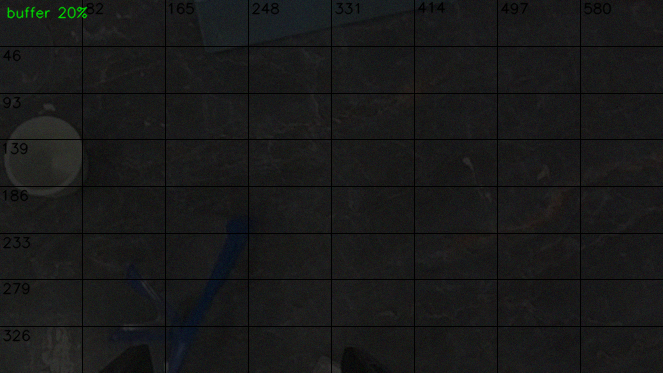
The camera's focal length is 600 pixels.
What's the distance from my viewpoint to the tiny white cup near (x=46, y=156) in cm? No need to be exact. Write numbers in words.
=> thirty-five centimetres
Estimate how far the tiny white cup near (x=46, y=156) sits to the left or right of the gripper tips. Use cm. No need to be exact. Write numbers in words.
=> left twelve centimetres
